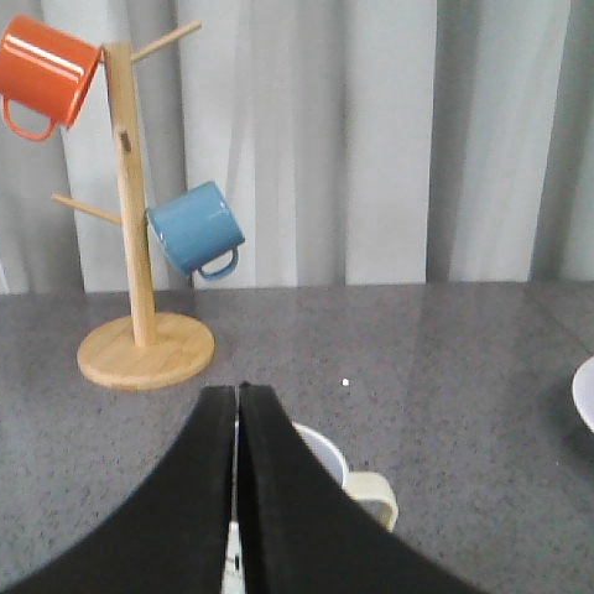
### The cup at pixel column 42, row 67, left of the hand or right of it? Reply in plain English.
With respect to the fingers, the cup at pixel column 42, row 67 is located on the left.

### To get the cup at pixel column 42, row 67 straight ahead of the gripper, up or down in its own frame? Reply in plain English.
In the end effector's frame, pointing straight at the cup at pixel column 42, row 67 requires the gripper to move up.

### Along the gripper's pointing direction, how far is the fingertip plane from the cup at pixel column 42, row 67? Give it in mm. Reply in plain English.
In the pointing direction, the distance still to close between the jaws and the cup at pixel column 42, row 67 is 384 mm.

